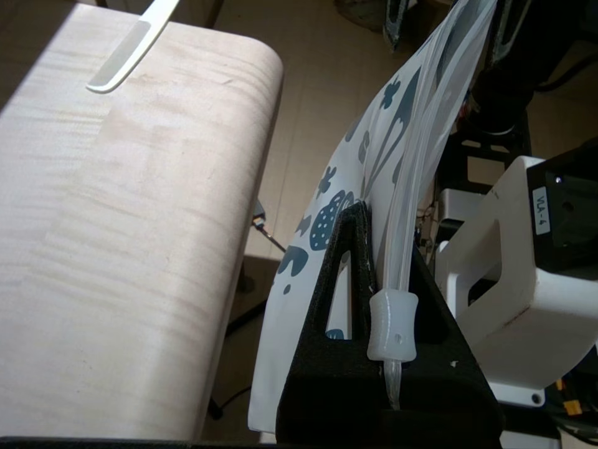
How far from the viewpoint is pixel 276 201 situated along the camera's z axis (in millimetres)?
1250

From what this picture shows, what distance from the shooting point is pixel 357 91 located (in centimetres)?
150.0

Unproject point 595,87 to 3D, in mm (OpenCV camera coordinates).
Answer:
(1204, -557, 1529)

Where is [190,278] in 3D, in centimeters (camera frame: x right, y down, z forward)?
(-8.1, 4.1, 30.9)

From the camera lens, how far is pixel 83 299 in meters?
0.292

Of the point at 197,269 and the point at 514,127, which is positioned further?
the point at 514,127

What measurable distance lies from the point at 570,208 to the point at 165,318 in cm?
30.6

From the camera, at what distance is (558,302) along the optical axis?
0.895ft

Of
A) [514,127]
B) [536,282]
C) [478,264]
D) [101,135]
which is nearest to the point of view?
[536,282]

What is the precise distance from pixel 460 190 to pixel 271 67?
0.331 m

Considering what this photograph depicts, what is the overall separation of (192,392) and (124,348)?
54 mm

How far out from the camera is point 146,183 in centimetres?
34.1

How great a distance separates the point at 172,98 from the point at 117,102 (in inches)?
1.89

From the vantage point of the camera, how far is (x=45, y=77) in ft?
1.266

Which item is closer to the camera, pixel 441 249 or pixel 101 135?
pixel 101 135

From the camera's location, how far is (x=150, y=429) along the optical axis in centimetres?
25.8

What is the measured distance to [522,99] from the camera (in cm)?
57.5

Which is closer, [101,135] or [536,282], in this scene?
[536,282]

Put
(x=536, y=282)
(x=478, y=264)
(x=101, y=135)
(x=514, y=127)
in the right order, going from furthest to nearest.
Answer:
(x=514, y=127) → (x=478, y=264) → (x=101, y=135) → (x=536, y=282)

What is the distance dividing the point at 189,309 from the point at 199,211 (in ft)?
0.266

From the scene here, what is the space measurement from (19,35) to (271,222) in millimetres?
846

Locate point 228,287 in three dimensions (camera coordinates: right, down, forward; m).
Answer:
(-0.057, 0.052, 0.335)

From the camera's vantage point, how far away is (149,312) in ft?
0.956
